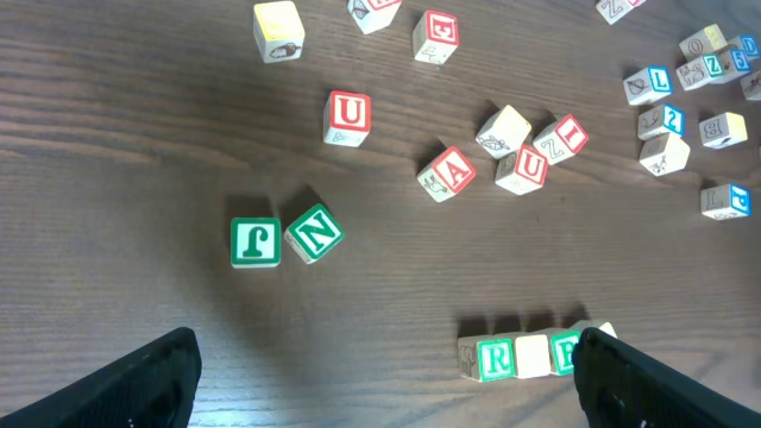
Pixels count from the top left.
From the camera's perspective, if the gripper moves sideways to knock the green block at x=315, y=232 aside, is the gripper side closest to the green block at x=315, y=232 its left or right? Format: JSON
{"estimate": "left"}

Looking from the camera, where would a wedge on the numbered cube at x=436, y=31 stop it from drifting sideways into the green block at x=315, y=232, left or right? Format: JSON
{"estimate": "left"}

